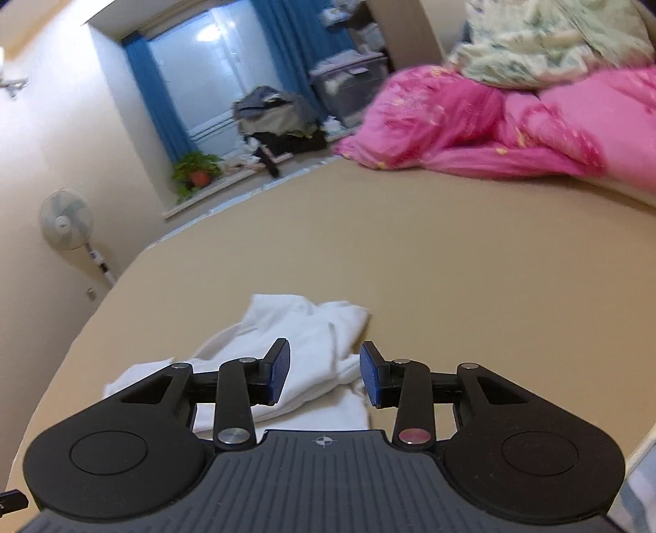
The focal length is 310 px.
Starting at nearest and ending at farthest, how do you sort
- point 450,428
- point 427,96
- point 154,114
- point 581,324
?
point 450,428
point 581,324
point 427,96
point 154,114

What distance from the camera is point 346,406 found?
0.319 meters

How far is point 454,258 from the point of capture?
48.3 centimetres

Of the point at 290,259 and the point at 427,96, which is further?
the point at 427,96

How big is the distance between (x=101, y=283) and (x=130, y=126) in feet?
4.048

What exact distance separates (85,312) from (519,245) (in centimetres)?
252.8

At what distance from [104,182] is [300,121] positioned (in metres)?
1.570

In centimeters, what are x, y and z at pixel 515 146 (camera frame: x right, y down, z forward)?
(51.6, -35.8, 68.2)

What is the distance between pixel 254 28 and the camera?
2045 millimetres

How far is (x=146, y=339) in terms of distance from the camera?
0.631 m

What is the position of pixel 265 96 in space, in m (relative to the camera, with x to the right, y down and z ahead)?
(-0.480, -1.358, 2.013)

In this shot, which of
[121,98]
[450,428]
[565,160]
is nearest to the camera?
[450,428]

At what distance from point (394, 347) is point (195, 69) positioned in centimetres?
296.3

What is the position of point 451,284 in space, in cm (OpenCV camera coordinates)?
(18.4, 1.2, 43.6)

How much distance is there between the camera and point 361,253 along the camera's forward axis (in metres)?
0.607

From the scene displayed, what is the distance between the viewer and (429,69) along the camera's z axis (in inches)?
36.74

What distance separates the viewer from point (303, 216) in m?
0.921

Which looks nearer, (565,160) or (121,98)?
(565,160)

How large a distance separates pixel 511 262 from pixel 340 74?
6.437 feet

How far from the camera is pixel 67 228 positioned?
4.991 feet

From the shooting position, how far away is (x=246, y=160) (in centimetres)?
202.4

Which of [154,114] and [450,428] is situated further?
[154,114]

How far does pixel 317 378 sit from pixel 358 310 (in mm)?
141
